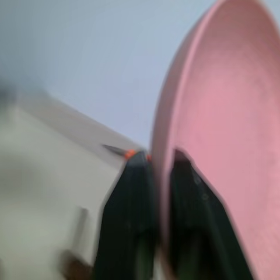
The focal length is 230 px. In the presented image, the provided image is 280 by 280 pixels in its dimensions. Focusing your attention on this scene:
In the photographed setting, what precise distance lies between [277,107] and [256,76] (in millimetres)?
38

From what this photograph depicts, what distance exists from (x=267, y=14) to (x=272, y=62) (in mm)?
40

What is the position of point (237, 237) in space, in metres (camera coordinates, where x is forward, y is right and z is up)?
(0.063, 0.026, -0.026)

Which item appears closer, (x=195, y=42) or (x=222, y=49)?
(x=195, y=42)

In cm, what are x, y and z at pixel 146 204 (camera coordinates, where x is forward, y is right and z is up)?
(6.2, 0.2, -1.7)

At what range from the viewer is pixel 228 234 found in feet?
0.20

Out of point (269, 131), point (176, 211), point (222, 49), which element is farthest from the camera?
point (269, 131)

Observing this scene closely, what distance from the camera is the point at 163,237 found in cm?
6.8

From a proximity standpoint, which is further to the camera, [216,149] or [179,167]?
[216,149]

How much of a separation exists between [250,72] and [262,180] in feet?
0.28

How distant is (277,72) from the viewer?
178mm

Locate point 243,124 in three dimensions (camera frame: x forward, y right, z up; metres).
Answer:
(0.171, 0.075, 0.011)

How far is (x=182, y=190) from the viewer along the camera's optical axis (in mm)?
67

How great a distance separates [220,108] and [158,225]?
0.339 ft

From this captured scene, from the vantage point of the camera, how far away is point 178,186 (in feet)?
0.22

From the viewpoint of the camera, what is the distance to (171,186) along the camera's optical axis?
6.9 cm

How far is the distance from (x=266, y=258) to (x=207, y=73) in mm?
140

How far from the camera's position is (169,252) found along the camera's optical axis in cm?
6.7

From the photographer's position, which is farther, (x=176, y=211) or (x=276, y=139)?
(x=276, y=139)

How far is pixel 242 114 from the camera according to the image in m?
0.17

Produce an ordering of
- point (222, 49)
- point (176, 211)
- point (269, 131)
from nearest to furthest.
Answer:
point (176, 211), point (222, 49), point (269, 131)

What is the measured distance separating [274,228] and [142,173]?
0.17 m

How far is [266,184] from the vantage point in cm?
19.0
